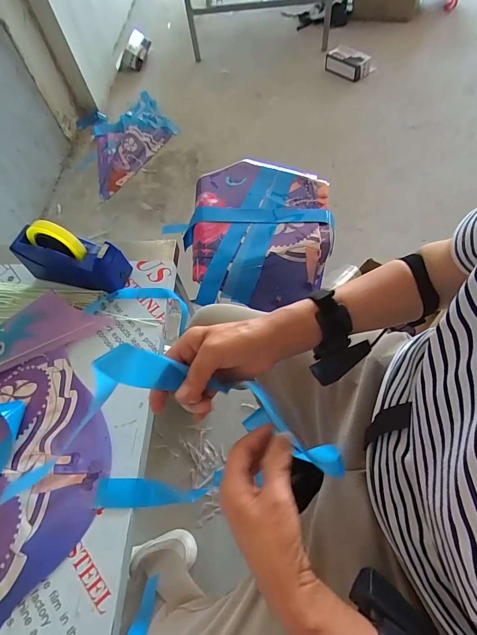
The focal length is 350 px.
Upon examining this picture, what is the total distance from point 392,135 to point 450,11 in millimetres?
980

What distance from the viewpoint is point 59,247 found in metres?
0.643

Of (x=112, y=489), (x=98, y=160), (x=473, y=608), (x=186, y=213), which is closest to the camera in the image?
(x=473, y=608)

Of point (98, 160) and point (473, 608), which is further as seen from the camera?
point (98, 160)

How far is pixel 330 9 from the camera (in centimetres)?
206.1

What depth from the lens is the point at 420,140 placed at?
4.832 feet

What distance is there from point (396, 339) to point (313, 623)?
1.217 ft

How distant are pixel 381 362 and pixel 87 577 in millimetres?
493

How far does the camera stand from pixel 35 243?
2.134ft

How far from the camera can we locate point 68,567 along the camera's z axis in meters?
0.480

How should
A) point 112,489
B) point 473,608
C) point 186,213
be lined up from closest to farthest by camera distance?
point 473,608, point 112,489, point 186,213

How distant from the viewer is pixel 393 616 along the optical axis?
0.285 m

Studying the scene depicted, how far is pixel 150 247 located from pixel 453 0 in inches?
93.20

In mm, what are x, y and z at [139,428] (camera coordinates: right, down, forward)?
(-163, 181, 570)

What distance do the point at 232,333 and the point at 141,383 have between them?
10.7 centimetres

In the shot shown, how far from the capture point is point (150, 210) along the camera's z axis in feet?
4.921

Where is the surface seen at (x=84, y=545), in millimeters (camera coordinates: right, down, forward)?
(-216, 321, 490)

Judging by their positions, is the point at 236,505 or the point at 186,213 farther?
the point at 186,213

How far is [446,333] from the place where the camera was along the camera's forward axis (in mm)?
288

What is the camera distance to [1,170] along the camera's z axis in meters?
1.283

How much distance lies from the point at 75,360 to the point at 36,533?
268 mm

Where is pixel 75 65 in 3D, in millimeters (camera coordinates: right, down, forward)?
(-725, -1121, 1544)
